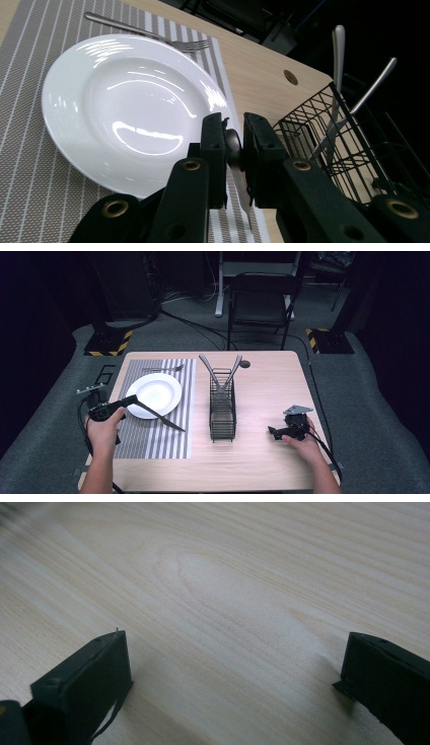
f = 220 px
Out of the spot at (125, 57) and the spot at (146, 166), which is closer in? The spot at (146, 166).
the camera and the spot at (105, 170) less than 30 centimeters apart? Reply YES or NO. YES.
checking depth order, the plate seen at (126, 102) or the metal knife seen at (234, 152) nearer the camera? The metal knife.
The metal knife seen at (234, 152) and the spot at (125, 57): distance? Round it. 23 centimeters.
